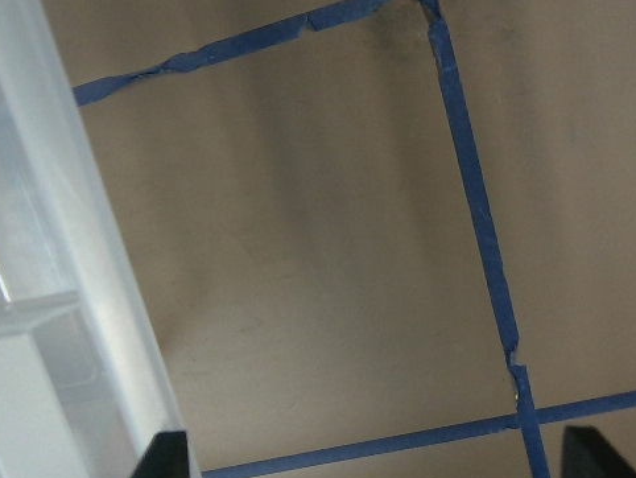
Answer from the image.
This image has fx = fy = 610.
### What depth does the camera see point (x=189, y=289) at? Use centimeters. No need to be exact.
About 35 centimeters.

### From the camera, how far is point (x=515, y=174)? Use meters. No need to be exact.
About 0.31 meters.

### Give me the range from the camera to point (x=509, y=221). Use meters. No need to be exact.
About 0.31 meters.

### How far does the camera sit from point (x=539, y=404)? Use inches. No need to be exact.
About 14 inches.

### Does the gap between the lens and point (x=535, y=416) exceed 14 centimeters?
Yes.

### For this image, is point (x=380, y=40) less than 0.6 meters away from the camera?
Yes.

